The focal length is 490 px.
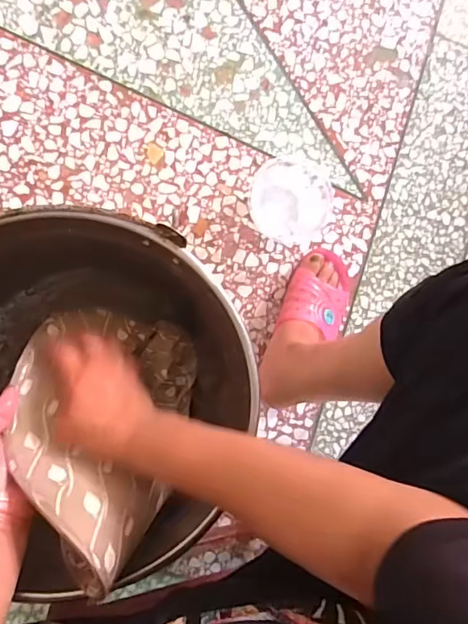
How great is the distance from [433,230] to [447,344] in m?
0.458

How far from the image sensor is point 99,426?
1.326 ft

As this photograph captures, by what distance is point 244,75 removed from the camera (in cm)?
70.7

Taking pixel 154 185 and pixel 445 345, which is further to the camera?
pixel 154 185

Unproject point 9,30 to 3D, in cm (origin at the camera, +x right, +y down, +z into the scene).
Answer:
(-30.0, -37.7, 65.6)

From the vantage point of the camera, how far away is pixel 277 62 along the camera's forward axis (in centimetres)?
71.5

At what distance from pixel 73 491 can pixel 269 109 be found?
22.56 inches

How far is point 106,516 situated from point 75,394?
10.1 cm

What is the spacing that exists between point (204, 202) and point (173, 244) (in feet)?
1.002

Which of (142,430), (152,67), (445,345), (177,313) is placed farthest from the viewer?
(152,67)

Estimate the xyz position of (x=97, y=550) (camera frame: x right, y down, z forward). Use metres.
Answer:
(-0.104, 0.181, 0.372)

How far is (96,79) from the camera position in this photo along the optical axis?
0.676 m

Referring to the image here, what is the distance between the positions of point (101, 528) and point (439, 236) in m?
0.636

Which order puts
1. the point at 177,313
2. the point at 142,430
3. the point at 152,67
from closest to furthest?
1. the point at 142,430
2. the point at 177,313
3. the point at 152,67

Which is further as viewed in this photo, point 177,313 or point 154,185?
point 154,185

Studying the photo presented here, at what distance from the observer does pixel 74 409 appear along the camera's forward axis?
41.0 cm

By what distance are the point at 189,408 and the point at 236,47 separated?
0.512 meters

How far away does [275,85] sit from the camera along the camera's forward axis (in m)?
0.714

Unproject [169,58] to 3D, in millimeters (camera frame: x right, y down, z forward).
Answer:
(-90, -357, 690)

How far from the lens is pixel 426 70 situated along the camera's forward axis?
75.0 centimetres

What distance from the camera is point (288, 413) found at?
28.75 inches

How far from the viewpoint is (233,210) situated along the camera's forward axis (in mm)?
709
